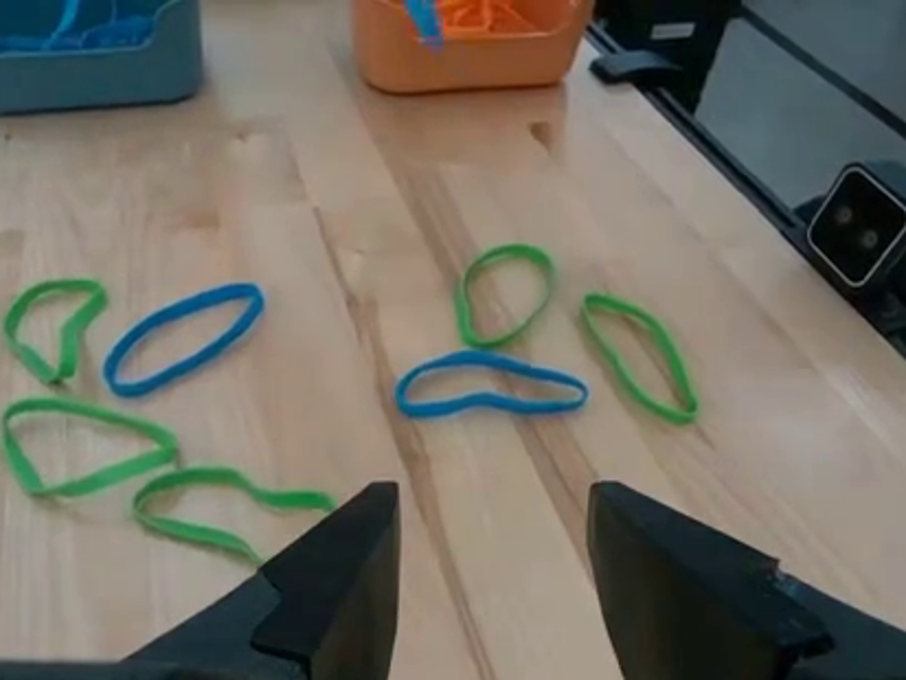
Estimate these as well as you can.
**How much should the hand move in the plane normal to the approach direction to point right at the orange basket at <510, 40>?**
35 mm to the right / 114 mm up

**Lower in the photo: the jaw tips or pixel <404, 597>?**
pixel <404, 597>

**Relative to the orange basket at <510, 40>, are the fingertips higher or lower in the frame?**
lower

